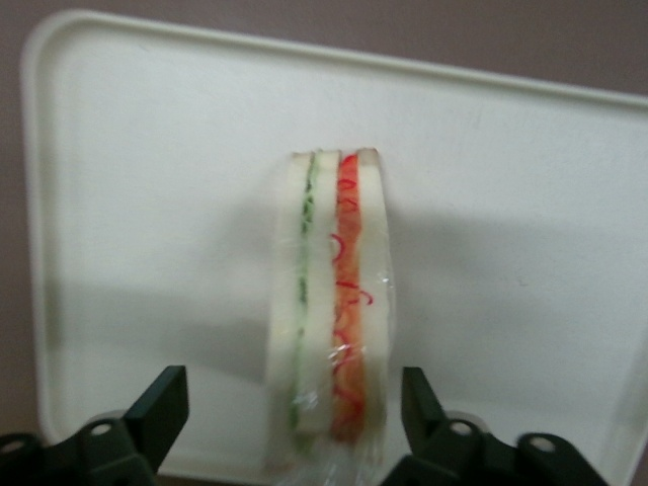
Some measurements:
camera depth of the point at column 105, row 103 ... 8.1 inches
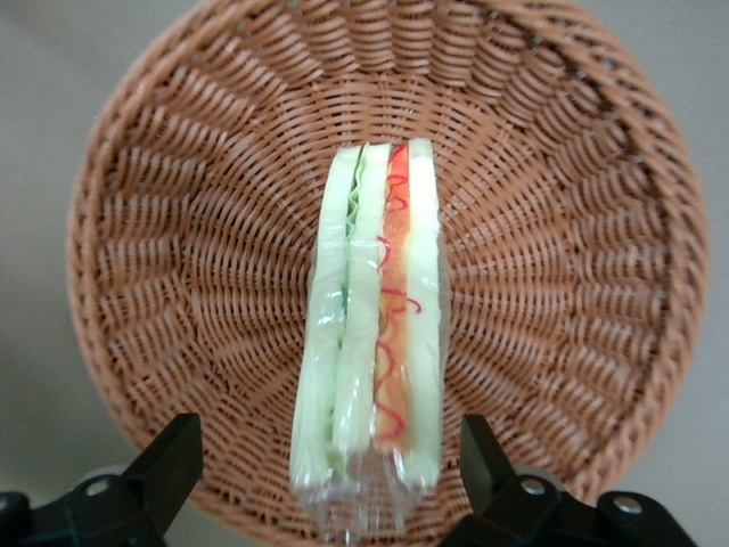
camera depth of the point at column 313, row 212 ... 9.5 inches
